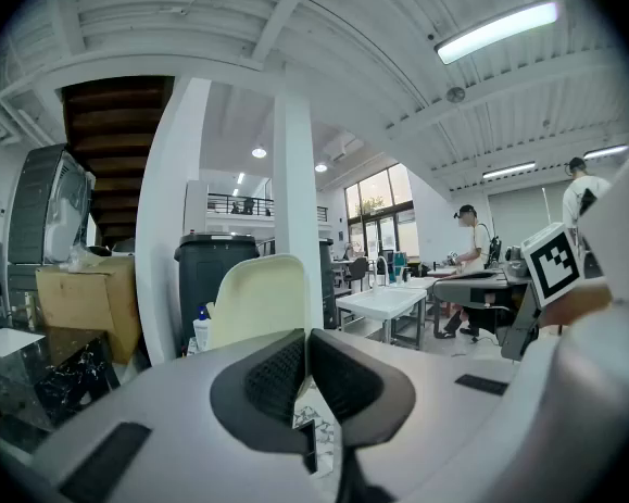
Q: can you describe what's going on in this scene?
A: it's a bright, white workshop-like space with high ceilings, hanging lights and big windows at the back. there's a cardboard box and a dark staircase on the left, a dark bin and a pale cream panel near the middle, and a white sink or table further back. two people in caps and light shirts are over on the right, near a black and white square marker.
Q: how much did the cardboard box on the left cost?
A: i can't tell what the box cost from a photo.
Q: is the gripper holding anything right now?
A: no, nothing that i can see
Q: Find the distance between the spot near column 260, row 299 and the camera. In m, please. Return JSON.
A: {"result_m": 0.14}
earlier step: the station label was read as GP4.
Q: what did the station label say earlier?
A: the station label was read as GP4.
